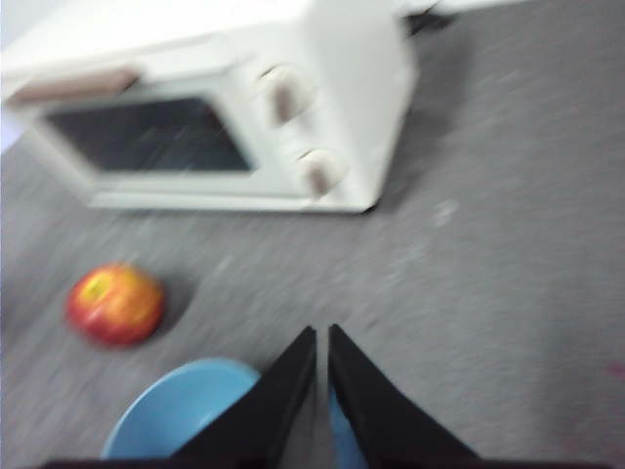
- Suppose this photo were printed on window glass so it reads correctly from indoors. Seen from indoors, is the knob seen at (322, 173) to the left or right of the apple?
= right
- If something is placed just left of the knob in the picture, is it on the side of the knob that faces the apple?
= yes
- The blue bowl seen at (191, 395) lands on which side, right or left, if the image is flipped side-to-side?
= right
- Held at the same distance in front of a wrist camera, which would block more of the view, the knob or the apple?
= the apple
